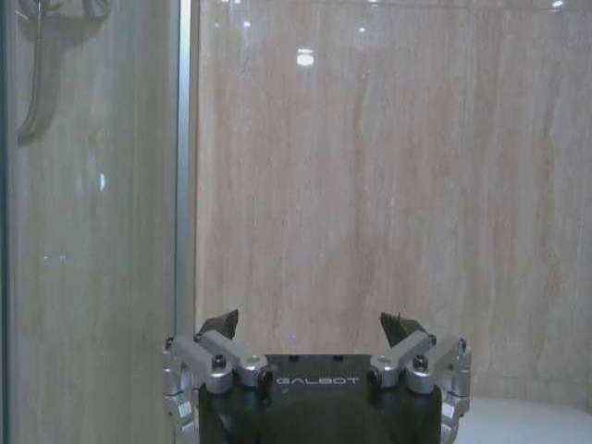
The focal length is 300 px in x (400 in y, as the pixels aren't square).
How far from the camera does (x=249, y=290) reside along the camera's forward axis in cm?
68.4

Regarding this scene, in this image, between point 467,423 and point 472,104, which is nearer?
point 467,423

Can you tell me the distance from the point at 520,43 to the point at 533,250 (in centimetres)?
33.3

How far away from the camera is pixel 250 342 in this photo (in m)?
0.684

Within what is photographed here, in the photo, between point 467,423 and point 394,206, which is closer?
point 467,423

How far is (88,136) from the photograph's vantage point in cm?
64.9

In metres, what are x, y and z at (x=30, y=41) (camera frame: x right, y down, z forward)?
(-0.553, -0.294, 0.622)

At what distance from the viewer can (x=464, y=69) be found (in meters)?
0.636

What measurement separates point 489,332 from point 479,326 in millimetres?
24

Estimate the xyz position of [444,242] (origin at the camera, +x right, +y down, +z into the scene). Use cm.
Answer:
(32.1, 2.2, 65.2)

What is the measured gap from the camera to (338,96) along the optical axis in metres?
0.658

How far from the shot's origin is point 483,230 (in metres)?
0.647

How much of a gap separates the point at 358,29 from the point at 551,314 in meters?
0.630

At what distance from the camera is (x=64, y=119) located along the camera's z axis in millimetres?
646

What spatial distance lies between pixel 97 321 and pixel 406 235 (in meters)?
0.683

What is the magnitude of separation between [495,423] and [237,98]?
69.9 cm

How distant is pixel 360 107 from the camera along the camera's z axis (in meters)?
0.654

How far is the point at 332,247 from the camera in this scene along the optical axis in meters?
0.668

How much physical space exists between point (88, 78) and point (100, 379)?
0.483m

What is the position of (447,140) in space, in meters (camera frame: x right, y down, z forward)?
(0.323, -0.144, 0.642)
